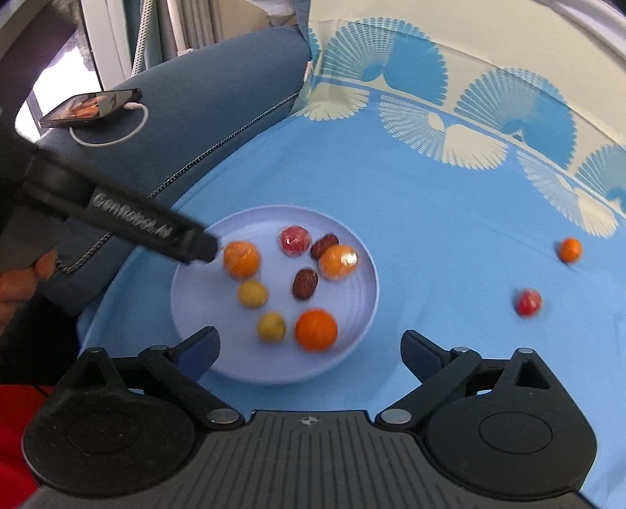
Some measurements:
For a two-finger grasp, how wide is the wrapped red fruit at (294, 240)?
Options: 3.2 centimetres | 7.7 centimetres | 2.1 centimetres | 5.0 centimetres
3.2 centimetres
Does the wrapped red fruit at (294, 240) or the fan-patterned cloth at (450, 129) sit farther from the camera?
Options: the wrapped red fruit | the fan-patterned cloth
the fan-patterned cloth
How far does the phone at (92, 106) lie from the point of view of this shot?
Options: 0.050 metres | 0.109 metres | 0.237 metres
0.237 metres
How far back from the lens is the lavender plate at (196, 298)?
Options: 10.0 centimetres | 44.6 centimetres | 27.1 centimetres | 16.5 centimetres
27.1 centimetres
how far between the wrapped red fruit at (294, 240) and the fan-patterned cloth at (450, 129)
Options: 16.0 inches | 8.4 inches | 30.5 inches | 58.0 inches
16.0 inches
